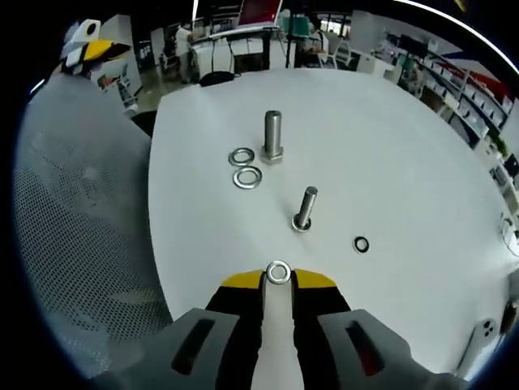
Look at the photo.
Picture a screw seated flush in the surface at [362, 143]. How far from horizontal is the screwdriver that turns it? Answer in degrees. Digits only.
90
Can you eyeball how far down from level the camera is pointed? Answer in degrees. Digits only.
55
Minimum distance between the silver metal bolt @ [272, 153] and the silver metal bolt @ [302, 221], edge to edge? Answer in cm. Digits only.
8.1
